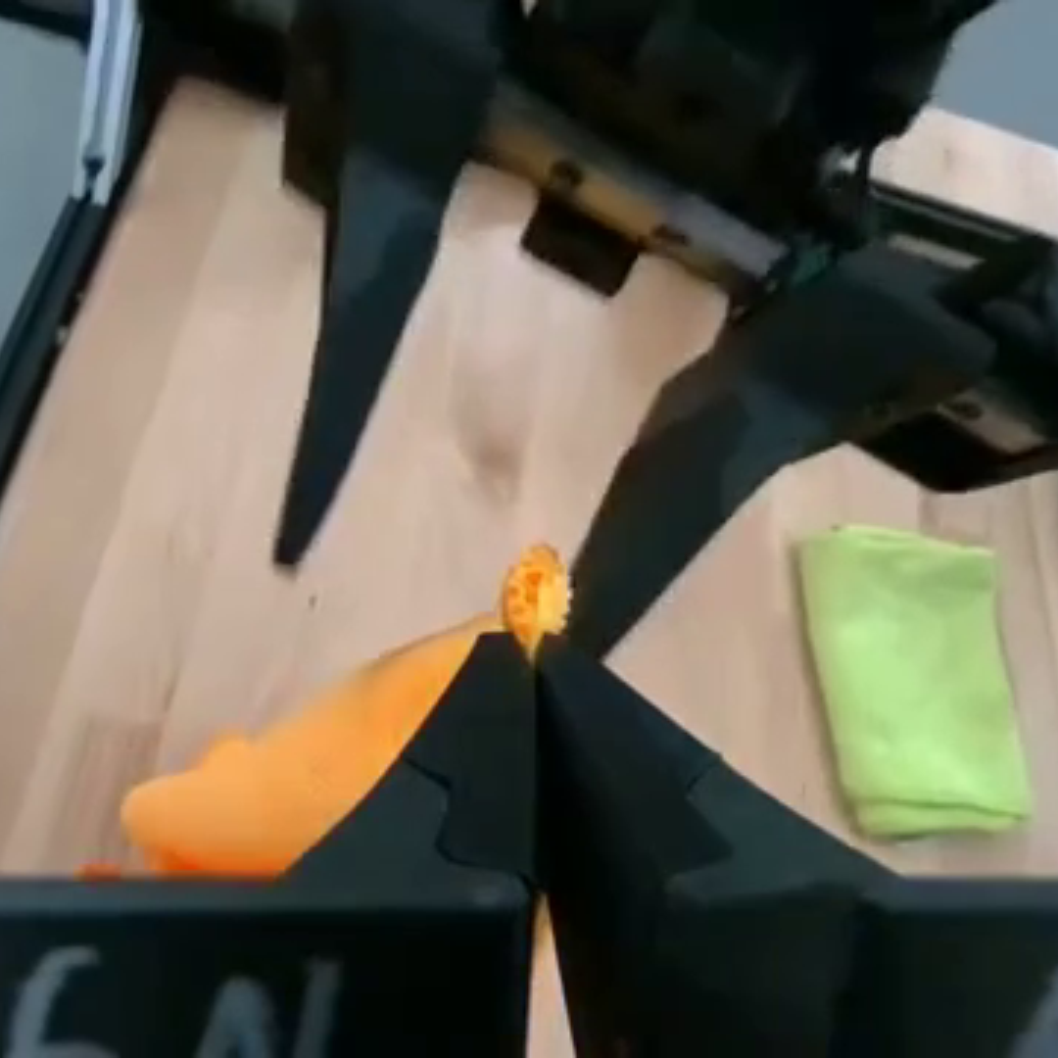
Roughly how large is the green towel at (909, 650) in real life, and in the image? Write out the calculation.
Real size ≈ 15.7 cm
Endpoints: (891, 529), (937, 831)
Size in pixels = sqrt((937 - 891)^2 + (831 - 529)^2) = 305 px
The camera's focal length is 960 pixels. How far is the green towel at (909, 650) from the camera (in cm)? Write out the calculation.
Distance from the camera = focal length * real size / size in pixels = 960 * 15.7 / 305 = 49.4 cm
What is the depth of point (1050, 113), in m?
2.247
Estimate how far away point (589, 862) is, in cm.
7.7
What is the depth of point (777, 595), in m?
0.506
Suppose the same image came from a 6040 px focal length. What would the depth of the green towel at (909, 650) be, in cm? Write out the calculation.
Distance from the camera = focal length * real size / size in pixels = 6040 * 15.7 / 305 = 310.9 cm
